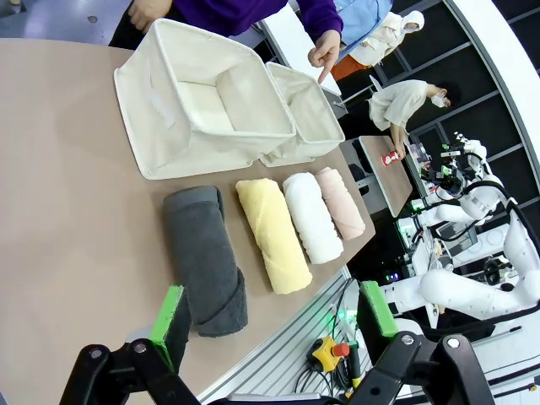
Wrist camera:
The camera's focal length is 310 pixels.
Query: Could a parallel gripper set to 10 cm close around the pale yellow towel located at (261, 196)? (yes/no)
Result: yes
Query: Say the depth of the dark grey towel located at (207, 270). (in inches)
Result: approximately 15 in
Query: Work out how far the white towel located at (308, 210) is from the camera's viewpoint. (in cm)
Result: approximately 66 cm
